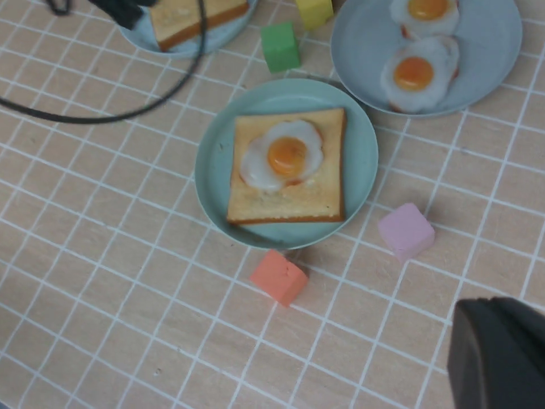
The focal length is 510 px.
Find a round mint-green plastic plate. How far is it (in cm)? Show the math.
Location: (285, 95)
Opposite edges: (195, 164), (377, 164)
Size in pixels = 377 - 195 = 182 px
Actual size ≈ 18.6 cm
Distance = focal length · actual size / size in pixels = 510 · 18.6 / 182 = 52.1 cm
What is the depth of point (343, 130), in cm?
51.1
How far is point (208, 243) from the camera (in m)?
0.52
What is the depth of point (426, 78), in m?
0.51
